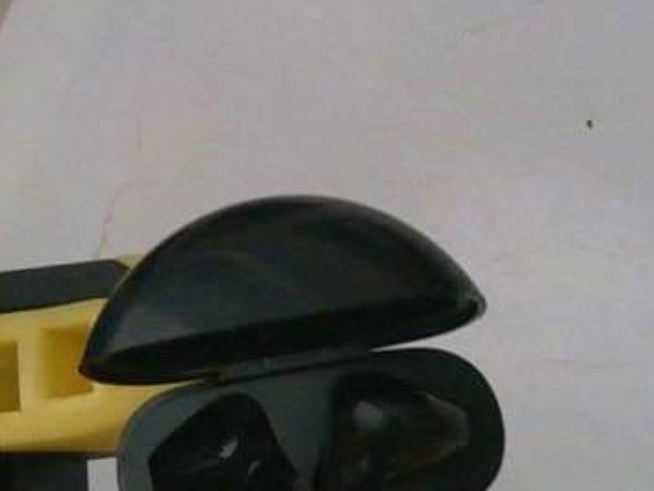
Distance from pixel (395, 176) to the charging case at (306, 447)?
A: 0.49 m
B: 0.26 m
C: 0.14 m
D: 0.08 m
B
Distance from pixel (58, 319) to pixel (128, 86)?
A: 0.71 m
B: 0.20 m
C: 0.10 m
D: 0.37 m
D
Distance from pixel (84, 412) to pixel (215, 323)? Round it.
0.03 m.
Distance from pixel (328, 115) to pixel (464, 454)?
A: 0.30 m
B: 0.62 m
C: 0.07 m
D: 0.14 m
A
